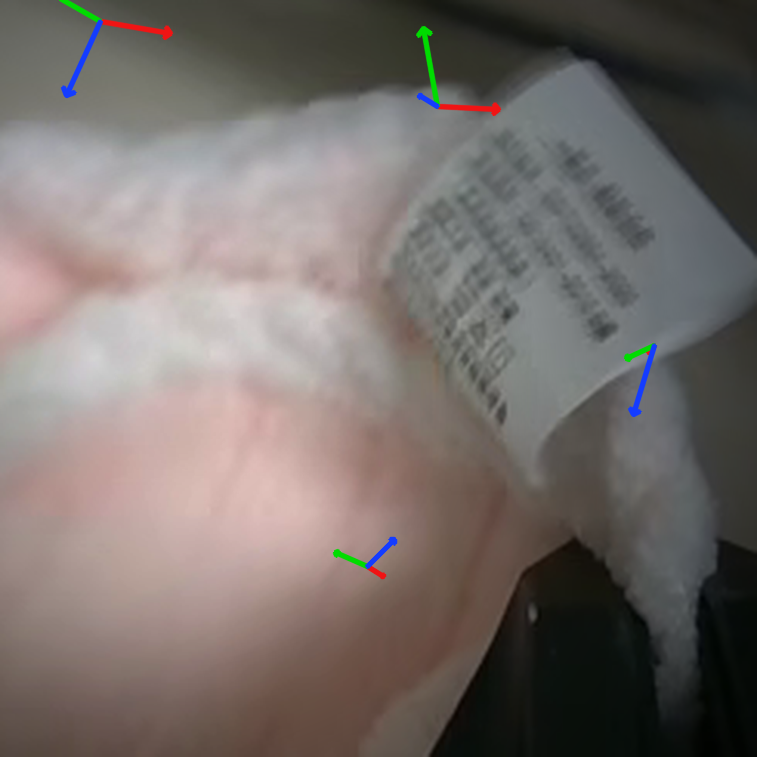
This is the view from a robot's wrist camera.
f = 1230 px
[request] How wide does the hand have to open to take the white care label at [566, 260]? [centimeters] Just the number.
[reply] 2.4
